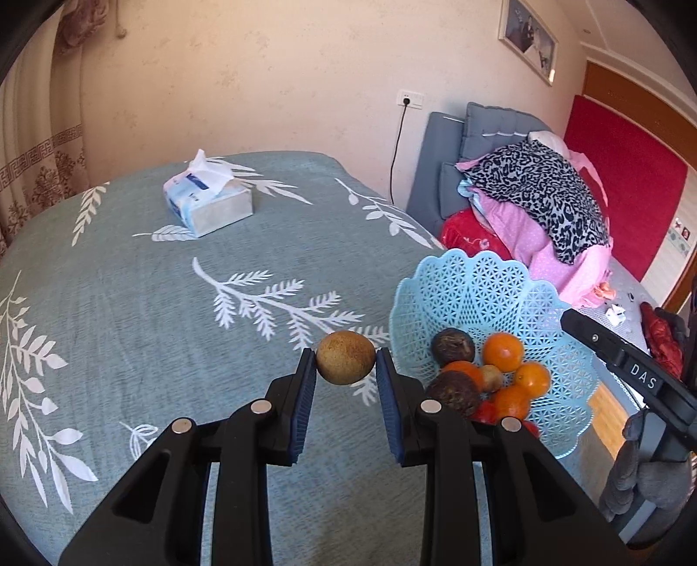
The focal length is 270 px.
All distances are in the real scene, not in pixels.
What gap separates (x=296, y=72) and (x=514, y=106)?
178.4 centimetres

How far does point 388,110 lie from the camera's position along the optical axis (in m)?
1.143

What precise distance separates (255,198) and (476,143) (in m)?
1.409

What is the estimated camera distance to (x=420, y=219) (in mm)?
1579

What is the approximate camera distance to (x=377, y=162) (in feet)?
4.368

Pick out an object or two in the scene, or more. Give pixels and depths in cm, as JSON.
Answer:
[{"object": "tissue box", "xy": [207, 200], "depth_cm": 28.4}, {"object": "light blue lattice fruit basket", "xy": [478, 287], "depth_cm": 26.0}, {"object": "teal leaf-print cloth", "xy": [153, 304], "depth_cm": 21.9}, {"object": "brown kiwi", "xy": [345, 356], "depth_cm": 11.3}]

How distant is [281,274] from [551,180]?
55.15 inches

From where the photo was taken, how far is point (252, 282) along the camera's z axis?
0.863 ft

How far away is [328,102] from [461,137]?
2.675ft

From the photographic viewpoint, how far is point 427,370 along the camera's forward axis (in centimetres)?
21.4

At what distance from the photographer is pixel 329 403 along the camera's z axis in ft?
0.616

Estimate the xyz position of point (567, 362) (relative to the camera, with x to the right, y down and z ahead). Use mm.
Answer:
(223, 75, 193)

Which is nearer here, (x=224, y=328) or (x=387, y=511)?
(x=387, y=511)

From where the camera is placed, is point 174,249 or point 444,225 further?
point 444,225

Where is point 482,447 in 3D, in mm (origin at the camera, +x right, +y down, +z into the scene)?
(41, 48, 63)

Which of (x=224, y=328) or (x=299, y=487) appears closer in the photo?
(x=299, y=487)

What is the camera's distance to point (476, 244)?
125.6 centimetres

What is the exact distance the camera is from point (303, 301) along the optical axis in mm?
258
